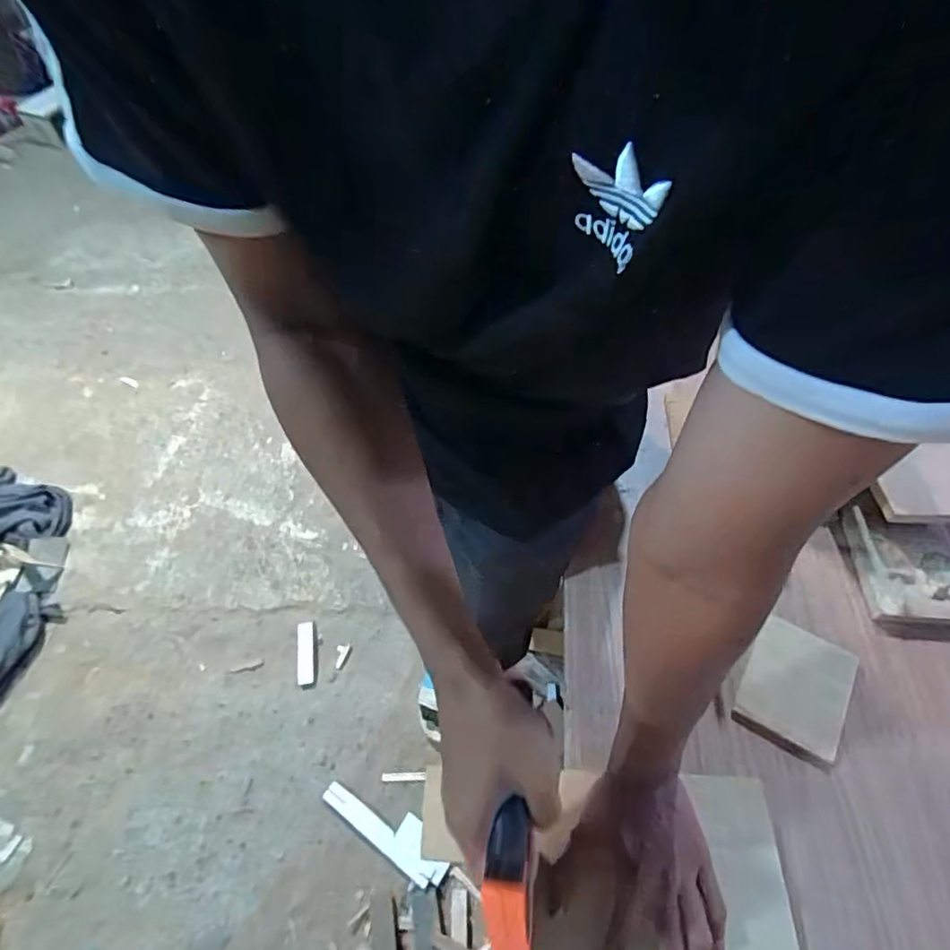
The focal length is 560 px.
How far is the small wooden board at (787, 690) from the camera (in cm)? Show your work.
Opposite edges: (736, 666), (845, 721)
Real size ≈ 11.5 cm
Size in the image = √((845 - 736)² + (721 - 666)²) = 122 px
Depth = focal length · real size / size in the image = 560 · 11.5 / 122 = 52.8 cm
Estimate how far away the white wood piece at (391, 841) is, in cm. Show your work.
Opposite edges: (333, 781), (443, 878)
Real size ≈ 29.6 cm
Size in the image = √((443 - 333)² + (878 - 781)²) = 147 px
Depth = focal length · real size / size in the image = 560 · 29.6 / 147 = 112.8 cm
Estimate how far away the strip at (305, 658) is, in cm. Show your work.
Opposite edges: (306, 621), (306, 687)
Real size ≈ 15.7 cm
Size in the image = 687 - 621 = 66 px
Depth = focal length · real size / size in the image = 560 · 15.7 / 66 = 133.2 cm
